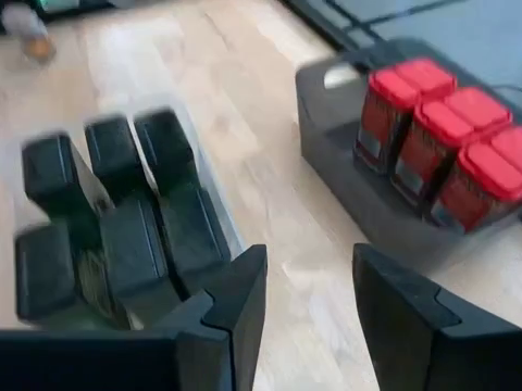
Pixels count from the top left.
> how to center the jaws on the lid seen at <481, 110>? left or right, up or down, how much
146 millimeters to the right / 24 millimeters up
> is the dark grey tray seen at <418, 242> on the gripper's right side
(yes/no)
Yes
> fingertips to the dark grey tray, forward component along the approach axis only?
107 millimeters
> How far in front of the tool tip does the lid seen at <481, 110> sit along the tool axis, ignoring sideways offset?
176 millimeters
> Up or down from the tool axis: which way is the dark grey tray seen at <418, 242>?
Down
